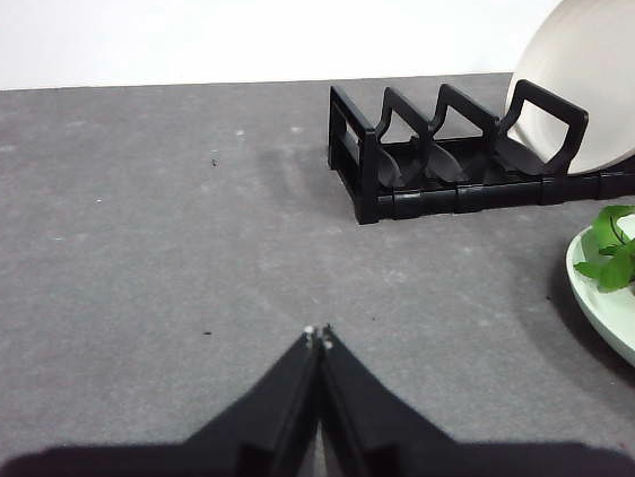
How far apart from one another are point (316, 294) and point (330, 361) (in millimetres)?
229

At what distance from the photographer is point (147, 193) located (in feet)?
1.476

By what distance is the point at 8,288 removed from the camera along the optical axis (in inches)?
13.23

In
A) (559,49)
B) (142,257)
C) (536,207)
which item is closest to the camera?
(142,257)

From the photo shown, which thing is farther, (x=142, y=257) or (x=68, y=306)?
(x=142, y=257)

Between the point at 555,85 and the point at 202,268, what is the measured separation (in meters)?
0.388

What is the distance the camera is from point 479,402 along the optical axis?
26.6 centimetres

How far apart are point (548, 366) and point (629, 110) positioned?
10.50 inches

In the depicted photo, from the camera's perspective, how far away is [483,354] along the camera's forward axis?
0.295 metres

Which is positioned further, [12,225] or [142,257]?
[12,225]

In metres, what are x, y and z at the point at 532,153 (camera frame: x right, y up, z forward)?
(0.198, 0.078, 0.474)

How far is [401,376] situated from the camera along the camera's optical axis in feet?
0.919

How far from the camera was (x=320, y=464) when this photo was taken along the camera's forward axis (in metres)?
0.236

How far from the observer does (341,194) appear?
45.7 cm

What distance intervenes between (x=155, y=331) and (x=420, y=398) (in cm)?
15.7

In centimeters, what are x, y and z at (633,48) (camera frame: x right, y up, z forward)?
(27.5, 16.6, 44.9)

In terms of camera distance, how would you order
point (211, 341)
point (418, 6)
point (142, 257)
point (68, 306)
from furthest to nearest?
1. point (418, 6)
2. point (142, 257)
3. point (68, 306)
4. point (211, 341)

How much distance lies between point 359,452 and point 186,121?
22.65 inches

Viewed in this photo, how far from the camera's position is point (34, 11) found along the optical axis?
646mm

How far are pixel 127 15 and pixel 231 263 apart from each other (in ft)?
1.547

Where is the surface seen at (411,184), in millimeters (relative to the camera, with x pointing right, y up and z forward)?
(80, 45, 433)

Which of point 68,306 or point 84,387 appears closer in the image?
point 84,387

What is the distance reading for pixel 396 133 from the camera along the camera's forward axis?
574 mm
